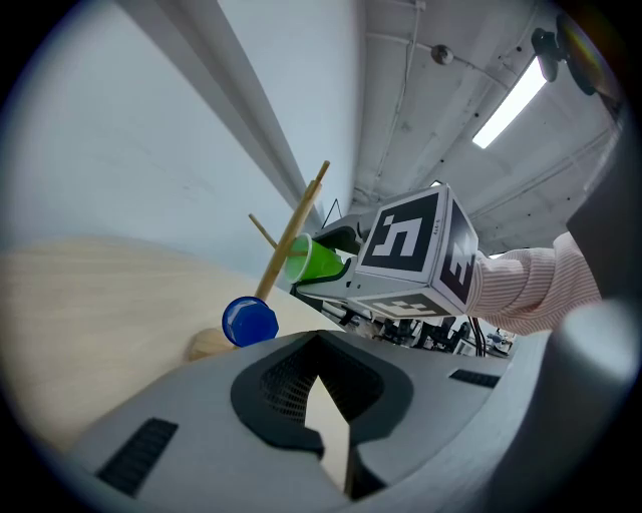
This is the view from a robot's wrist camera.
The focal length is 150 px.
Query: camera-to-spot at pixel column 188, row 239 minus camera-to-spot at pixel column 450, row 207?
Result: 52.5 centimetres
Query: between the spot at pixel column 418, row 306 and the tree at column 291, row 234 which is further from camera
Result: the tree at column 291, row 234
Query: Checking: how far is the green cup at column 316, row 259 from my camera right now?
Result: 19.7 centimetres
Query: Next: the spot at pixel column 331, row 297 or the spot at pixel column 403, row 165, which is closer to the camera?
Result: the spot at pixel column 331, row 297
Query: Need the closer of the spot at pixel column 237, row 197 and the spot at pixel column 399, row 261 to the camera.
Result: the spot at pixel column 399, row 261
